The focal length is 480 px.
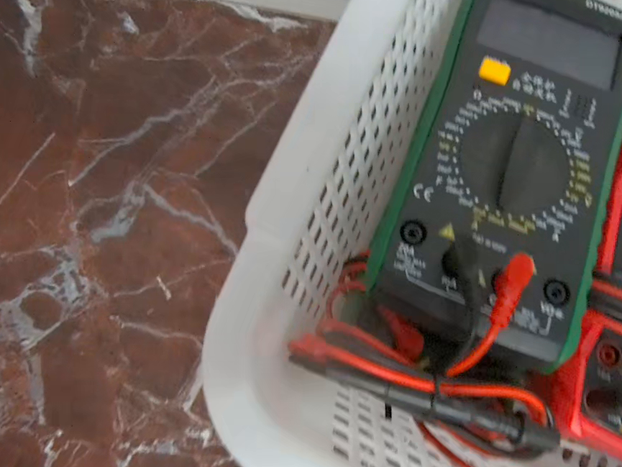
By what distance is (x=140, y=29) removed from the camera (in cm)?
28.6

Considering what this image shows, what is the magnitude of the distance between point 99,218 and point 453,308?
0.612 ft

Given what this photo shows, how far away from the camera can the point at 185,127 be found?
274mm

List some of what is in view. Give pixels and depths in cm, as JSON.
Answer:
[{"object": "basket", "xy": [234, 396], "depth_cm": 14.5}]

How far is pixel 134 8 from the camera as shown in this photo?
289 millimetres

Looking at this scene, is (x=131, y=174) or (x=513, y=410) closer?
(x=513, y=410)

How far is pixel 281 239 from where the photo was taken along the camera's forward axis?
0.156 m

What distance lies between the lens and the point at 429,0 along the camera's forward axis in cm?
20.8

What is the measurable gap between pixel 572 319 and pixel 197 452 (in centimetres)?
17.9

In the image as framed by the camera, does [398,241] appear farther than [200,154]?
No

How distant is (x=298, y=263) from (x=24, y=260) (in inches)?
6.36

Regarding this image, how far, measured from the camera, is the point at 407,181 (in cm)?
19.1

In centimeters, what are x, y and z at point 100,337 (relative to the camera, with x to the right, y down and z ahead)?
(-10.4, 4.9, 24.7)

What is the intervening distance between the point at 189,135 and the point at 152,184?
3.2 cm

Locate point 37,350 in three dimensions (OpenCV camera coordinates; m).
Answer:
(-0.133, 0.054, 0.246)

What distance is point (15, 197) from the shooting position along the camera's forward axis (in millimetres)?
262

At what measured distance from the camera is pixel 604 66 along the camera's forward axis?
21.1 cm

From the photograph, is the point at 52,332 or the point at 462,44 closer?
the point at 462,44
